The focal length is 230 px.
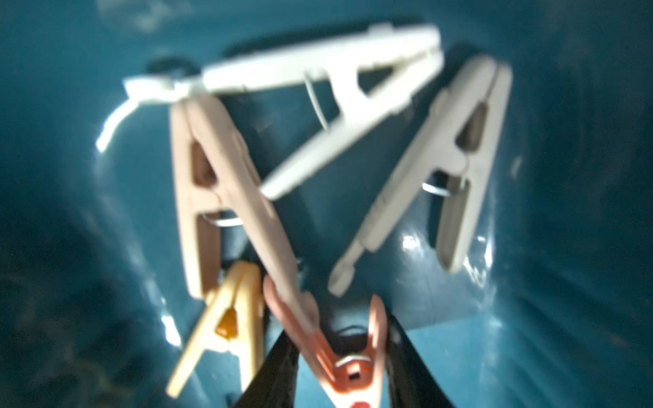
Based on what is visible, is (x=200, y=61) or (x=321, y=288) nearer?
(x=200, y=61)

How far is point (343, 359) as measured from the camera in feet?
0.29

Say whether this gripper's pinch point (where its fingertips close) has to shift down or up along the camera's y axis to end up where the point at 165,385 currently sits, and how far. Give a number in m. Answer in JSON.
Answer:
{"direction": "down", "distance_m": 0.020}

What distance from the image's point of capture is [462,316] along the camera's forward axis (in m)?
0.09

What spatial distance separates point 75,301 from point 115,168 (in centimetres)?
4.0

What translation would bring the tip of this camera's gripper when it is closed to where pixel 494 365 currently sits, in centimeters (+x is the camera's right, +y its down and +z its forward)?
(6.7, 1.7, 0.4)

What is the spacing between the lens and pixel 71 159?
0.216 ft

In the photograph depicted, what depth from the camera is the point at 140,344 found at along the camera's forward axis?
0.281ft

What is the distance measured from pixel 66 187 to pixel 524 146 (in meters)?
0.14

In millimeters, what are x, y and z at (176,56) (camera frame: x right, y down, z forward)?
(-43, -35, 61)

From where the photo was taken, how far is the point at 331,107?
67mm

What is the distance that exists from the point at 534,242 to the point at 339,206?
64 mm

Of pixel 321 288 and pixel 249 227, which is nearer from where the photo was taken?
pixel 249 227

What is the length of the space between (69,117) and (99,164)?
1.3cm

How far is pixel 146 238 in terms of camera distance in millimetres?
79

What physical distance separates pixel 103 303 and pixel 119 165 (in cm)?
4.4

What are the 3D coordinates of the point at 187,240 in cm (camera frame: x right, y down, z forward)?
(-4.3, 1.1, 6.6)

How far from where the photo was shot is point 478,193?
66 mm

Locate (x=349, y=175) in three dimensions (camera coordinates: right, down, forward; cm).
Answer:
(0.4, -0.7, 7.4)

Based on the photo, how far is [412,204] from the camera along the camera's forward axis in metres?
0.08

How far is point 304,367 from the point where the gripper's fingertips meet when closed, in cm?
2.2

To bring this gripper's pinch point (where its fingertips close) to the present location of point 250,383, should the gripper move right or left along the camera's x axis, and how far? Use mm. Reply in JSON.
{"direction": "left", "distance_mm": 27}

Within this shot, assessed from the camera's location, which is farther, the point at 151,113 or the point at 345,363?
the point at 345,363

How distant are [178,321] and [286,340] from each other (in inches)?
1.72

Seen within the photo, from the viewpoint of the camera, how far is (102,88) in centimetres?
6.2
